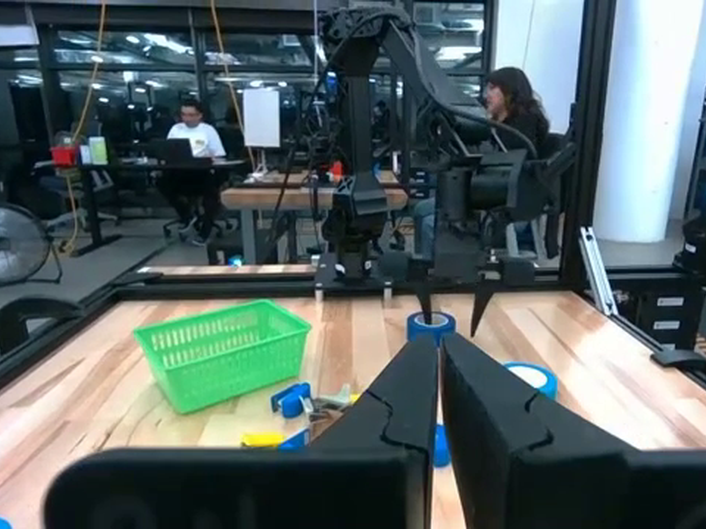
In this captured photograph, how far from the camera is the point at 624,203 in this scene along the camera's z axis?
13.147 ft

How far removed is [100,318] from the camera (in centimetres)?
70.1

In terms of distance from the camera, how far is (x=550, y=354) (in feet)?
1.784

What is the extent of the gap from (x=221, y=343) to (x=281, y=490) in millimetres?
537

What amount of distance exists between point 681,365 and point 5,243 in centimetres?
394.2

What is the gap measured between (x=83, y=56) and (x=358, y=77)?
5123 millimetres

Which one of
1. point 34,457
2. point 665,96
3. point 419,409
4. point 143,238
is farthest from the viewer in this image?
point 143,238

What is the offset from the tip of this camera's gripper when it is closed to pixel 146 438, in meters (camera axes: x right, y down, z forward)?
(-0.196, 0.129, 0.314)

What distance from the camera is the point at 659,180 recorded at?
385.7cm

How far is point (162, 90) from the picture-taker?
4696 millimetres

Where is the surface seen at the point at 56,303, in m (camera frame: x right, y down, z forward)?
(-0.382, 0.051, 0.649)

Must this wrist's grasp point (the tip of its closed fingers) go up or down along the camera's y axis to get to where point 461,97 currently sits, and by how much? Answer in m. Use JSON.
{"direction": "up", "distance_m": 0.222}

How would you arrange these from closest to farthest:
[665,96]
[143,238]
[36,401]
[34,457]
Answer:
[34,457] < [36,401] < [665,96] < [143,238]

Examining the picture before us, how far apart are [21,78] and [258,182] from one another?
4.085 metres

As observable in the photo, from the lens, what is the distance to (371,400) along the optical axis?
72 mm

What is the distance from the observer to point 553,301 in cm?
71.1

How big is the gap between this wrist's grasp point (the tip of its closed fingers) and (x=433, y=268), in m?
0.472

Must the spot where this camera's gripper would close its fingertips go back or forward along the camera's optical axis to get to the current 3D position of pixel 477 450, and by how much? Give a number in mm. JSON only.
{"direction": "back", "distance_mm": 34}

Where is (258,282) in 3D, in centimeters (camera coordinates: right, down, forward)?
(-15.2, 3.0, 79.2)

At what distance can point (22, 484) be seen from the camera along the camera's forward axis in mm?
375

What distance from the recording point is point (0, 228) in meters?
3.360

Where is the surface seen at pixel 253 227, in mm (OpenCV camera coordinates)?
(-423, -162, 2108)

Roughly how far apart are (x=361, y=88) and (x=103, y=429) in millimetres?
528

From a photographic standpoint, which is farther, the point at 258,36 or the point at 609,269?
the point at 258,36

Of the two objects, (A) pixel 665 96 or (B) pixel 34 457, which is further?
(A) pixel 665 96

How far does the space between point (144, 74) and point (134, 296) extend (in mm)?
4622
